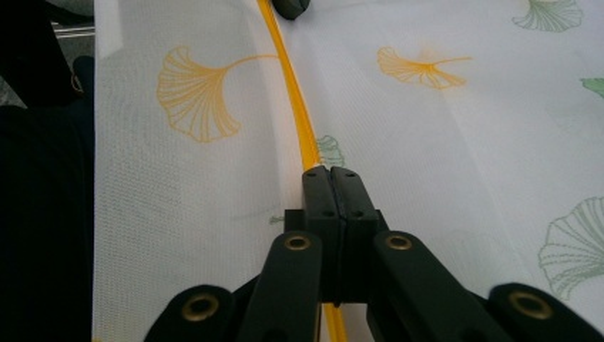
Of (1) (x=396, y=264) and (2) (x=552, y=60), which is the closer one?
(1) (x=396, y=264)

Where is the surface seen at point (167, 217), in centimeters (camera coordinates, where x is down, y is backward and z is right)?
(2.0, -13.7, -5.9)

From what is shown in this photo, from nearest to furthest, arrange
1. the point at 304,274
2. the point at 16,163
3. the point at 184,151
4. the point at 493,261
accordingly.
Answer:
the point at 304,274 → the point at 493,261 → the point at 184,151 → the point at 16,163

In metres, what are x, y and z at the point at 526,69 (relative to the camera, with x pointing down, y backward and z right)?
(-0.061, -0.182, 0.134)

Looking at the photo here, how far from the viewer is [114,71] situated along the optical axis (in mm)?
168

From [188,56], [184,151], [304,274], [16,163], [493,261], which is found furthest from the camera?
[16,163]

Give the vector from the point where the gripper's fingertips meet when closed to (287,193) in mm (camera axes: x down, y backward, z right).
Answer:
(2, -33, -15)

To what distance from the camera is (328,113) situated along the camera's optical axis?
0.166 m

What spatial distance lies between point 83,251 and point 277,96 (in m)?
0.155

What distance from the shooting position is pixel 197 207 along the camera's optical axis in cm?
14.0

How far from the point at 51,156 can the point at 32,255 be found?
0.247 ft

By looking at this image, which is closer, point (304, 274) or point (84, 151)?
point (304, 274)

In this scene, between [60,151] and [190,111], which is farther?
[60,151]

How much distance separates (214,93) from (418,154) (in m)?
0.112

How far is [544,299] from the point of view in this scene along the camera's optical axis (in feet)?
0.181

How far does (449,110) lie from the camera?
0.550ft

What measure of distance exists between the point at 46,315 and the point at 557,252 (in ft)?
0.847

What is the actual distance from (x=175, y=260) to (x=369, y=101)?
125mm

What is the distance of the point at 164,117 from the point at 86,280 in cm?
11.3

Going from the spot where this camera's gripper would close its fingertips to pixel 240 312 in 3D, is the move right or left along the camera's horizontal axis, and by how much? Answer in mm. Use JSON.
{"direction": "left", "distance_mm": 20}

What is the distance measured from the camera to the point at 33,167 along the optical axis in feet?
0.696

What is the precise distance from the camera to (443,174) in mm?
150

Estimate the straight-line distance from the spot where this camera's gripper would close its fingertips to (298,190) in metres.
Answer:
0.035

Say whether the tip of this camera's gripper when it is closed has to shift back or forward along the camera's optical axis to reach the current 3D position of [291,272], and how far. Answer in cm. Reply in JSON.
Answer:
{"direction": "back", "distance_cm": 5.1}

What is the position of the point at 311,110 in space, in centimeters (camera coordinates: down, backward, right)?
(-3.3, -16.6, 0.6)

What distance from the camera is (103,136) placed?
0.152 meters

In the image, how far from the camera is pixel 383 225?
8.8 cm
